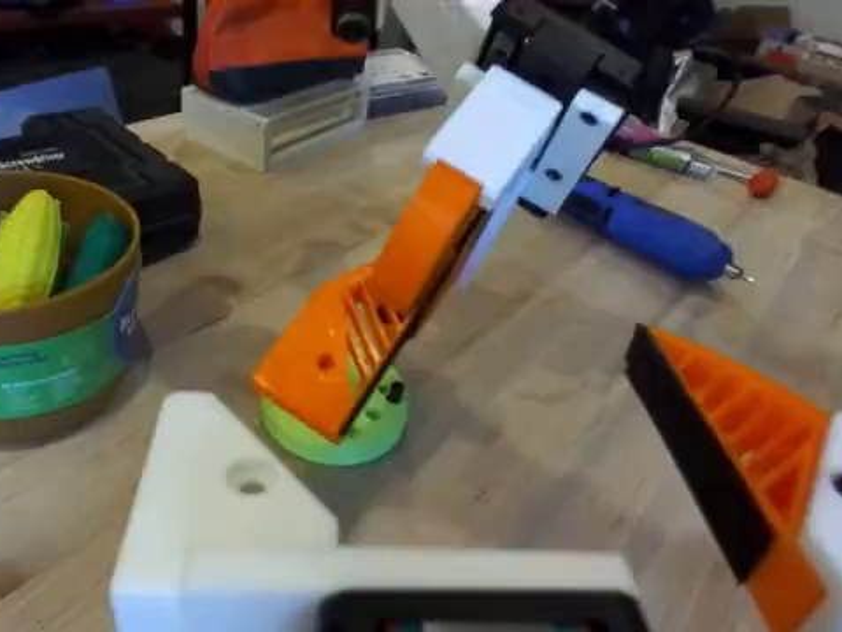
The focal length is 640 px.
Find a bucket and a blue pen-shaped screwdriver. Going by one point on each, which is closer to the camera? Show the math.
Bucket: pixel (9, 374), depth ≈ 30.1 cm
Blue pen-shaped screwdriver: pixel (637, 225), depth ≈ 57.1 cm
Depths: 30.1 < 57.1
Answer: bucket
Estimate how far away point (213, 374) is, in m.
0.403
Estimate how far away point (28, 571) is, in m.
0.290
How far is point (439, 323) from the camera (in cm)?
47.4
